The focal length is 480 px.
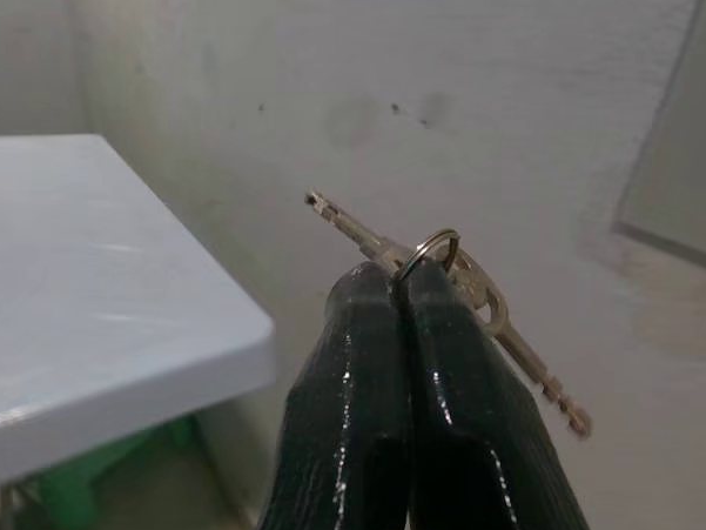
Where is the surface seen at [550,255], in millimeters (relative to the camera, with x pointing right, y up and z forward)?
(112, 6, 271)

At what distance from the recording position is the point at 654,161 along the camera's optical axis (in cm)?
21.6

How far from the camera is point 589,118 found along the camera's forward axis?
0.238 m

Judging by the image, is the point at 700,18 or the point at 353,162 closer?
the point at 700,18

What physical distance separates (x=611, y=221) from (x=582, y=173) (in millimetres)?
29

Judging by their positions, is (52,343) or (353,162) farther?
(353,162)

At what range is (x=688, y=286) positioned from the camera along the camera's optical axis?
215 mm

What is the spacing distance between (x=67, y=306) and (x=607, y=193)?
1.178 ft

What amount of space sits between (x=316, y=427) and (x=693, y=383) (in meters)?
0.231

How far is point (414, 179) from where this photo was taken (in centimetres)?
35.7

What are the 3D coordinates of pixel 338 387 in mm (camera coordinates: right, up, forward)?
(-2, -16, 63)

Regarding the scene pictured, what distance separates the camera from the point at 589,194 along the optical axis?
245mm

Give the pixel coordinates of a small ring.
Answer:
(427, 252)

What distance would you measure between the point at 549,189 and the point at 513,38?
3.46 inches

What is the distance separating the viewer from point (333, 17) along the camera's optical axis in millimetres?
407

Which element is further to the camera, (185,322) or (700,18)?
(185,322)

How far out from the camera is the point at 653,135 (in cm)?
21.5

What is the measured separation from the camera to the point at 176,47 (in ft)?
2.639
